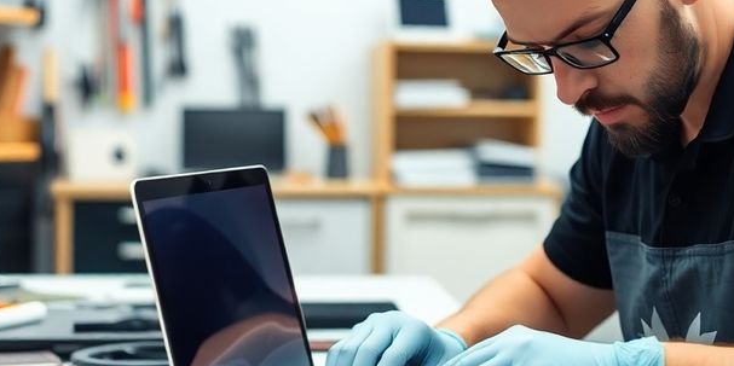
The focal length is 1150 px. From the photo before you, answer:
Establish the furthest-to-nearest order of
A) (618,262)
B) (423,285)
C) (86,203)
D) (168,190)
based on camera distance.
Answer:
(86,203)
(423,285)
(618,262)
(168,190)

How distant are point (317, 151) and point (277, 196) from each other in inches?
25.7

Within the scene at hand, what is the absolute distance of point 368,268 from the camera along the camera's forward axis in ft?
12.6

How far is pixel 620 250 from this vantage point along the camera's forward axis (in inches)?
57.2

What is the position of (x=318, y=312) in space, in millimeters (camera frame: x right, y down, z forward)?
(-72, 193, 1732)

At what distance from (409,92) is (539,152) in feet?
1.66

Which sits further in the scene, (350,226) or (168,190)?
(350,226)

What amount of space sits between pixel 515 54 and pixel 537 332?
355 mm

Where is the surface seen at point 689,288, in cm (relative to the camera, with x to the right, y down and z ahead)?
(36, 12, 128)

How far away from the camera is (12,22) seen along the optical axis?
396cm

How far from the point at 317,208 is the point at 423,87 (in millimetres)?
596

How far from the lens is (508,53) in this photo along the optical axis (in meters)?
1.26

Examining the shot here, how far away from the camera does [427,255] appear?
3868mm

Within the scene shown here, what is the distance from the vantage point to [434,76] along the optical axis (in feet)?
14.3

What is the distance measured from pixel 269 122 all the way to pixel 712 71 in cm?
298

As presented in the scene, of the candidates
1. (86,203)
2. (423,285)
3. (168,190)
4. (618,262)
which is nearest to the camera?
(168,190)

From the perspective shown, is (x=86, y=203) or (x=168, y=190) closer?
(x=168, y=190)

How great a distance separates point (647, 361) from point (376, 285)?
3.69 ft

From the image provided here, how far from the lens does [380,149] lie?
13.5ft

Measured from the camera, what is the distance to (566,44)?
1.20 meters

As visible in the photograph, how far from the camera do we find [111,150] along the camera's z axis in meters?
4.03

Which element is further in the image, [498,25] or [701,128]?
[498,25]

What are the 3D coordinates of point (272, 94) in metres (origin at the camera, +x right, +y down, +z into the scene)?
(-0.35, -0.33, 4.34)
